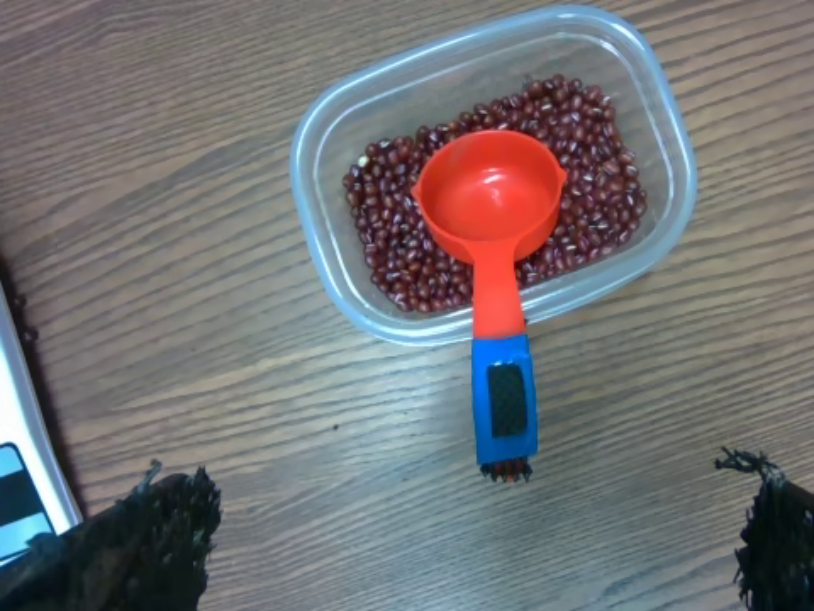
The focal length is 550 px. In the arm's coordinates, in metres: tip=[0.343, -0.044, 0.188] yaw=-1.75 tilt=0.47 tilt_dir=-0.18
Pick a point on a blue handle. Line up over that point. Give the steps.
Blue handle: at (504, 391)
Going straight down, the gripper lands at: (488, 412)
Error right in the image ≈ 0.005 m
Error up in the image ≈ 0.007 m
Image right, in the arm's axes = (cos(yaw), sin(yaw)) = (cos(-1.75), sin(-1.75)) = (-0.178, -0.984)
Image up, in the arm's axes = (-sin(yaw), cos(yaw)) = (0.984, -0.178)
Move = error right · image right + error up · image up = 0.005 · (-0.178, -0.984) + 0.007 · (0.984, -0.178) = (0.006, -0.006) m
Goal = tip + move = (0.343, -0.044) + (0.006, -0.006) = (0.349, -0.050) m
Distance to move = √(0.006² + (-0.006)²) = 0.008 m
Already lined up (within 0.02 m)? 0.008 < 0.02, so yes
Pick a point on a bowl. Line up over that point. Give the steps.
Bowl: at (577, 41)
Going straight down, the gripper lands at: (488, 412)
Error right in the image ≈ 0.037 m
Error up in the image ≈ 0.152 m
Image right, in the arm's axes = (cos(yaw), sin(yaw)) = (cos(-1.75), sin(-1.75)) = (-0.178, -0.984)
Image up, in the arm's axes = (-sin(yaw), cos(yaw)) = (0.984, -0.178)
Move = error right · image right + error up · image up = 0.037 · (-0.178, -0.984) + 0.152 · (0.984, -0.178) = (0.143, -0.063) m
Goal = tip + move = (0.343, -0.044) + (0.143, -0.063) = (0.486, -0.107) m
Distance to move = √(0.143² + (-0.063)²) = 0.156 m
Already lined up (within 0.02 m)? 0.156 ≥ 0.02, so no
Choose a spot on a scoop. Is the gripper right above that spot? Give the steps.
Scoop: at (485, 189)
Going straight down, the gripper lands at: (488, 412)
Error right in the image ≈ -0.003 m
Error up in the image ≈ 0.096 m
Image right, in the arm's axes = (cos(yaw), sin(yaw)) = (cos(-1.75), sin(-1.75)) = (-0.178, -0.984)
Image up, in the arm's axes = (-sin(yaw), cos(yaw)) = (0.984, -0.178)
Move = error right · image right + error up · image up = -0.003 · (-0.178, -0.984) + 0.096 · (0.984, -0.178) = (0.095, -0.014) m
Goal = tip + move = (0.343, -0.044) + (0.095, -0.014) = (0.438, -0.058) m
Distance to move = √(0.095² + (-0.014)²) = 0.096 m
Lined up (within 0.02 m)? 0.096 ≥ 0.02, so no
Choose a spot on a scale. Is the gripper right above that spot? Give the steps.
Scale: at (11, 499)
Going straight down, the gripper lands at: (488, 412)
Error right in the image ≈ -0.241 m
Error up in the image ≈ -0.059 m
Image right, in the arm's axes = (cos(yaw), sin(yaw)) = (cos(-1.75), sin(-1.75)) = (-0.178, -0.984)
Image up, in the arm's axes = (-sin(yaw), cos(yaw)) = (0.984, -0.178)
Move = error right · image right + error up · image up = -0.241 · (-0.178, -0.984) + (-0.059) · (0.984, -0.178) = (-0.015, 0.248) m
Goal = tip + move = (0.343, -0.044) + (-0.015, 0.248) = (0.328, 0.204) m
Distance to move = √((-0.015)² + 0.248²) = 0.248 m
Lined up (within 0.02 m)? 0.248 ≥ 0.02, so no
